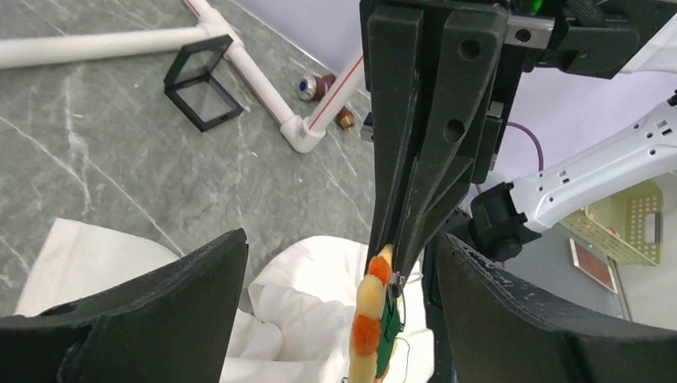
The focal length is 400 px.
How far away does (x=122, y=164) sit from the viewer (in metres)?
0.409

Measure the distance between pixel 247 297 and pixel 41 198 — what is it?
20.2 centimetres

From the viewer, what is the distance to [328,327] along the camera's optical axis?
31.1cm

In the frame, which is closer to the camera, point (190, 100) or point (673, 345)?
point (673, 345)

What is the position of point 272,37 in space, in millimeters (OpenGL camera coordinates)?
(-108, 253, -653)

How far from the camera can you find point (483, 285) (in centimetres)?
9.1

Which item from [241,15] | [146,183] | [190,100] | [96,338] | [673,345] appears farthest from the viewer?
[241,15]

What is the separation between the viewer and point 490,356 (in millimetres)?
86

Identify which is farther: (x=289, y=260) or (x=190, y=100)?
(x=190, y=100)

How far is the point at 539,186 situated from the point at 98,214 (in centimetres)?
48.0

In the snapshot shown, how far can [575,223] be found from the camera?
0.835 m

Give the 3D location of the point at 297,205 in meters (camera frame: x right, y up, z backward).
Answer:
(-0.051, -0.017, -0.502)

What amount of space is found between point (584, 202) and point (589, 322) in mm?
457

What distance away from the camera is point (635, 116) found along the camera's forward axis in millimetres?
679

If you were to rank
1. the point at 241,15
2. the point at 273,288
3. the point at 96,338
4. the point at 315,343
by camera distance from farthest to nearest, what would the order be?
the point at 241,15 > the point at 273,288 > the point at 315,343 > the point at 96,338

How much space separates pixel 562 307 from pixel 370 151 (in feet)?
1.849

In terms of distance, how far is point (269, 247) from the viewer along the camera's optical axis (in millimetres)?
450

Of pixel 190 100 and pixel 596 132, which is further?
pixel 596 132

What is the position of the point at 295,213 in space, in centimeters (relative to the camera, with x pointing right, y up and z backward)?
(-5.2, -2.7, -49.4)

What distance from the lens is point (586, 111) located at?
2.283 ft

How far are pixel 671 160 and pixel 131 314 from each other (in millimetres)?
492

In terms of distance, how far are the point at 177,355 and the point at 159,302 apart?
17mm

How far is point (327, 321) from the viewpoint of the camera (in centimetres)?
32.2
